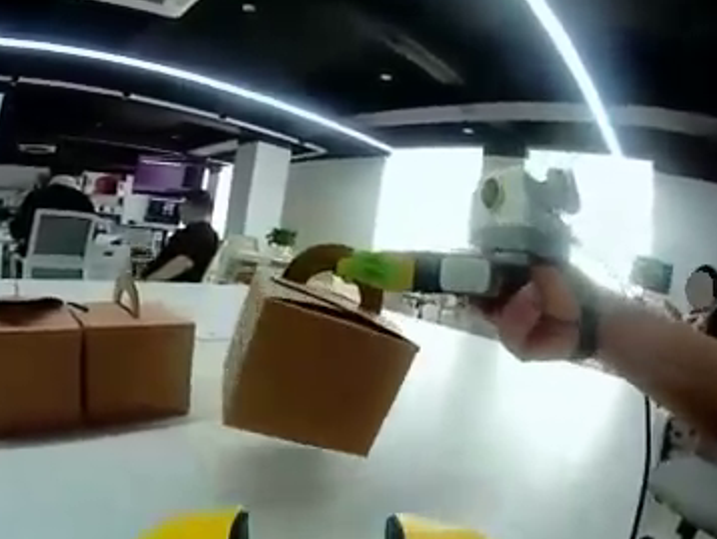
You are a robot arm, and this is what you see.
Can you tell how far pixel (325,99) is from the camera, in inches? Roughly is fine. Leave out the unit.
178
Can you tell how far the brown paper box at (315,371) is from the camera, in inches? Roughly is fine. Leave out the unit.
9
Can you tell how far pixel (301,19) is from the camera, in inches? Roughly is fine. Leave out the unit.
111
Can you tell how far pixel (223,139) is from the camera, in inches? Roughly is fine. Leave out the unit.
233
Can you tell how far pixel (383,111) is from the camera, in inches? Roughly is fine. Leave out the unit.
188
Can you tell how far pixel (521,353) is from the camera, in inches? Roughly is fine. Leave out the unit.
12
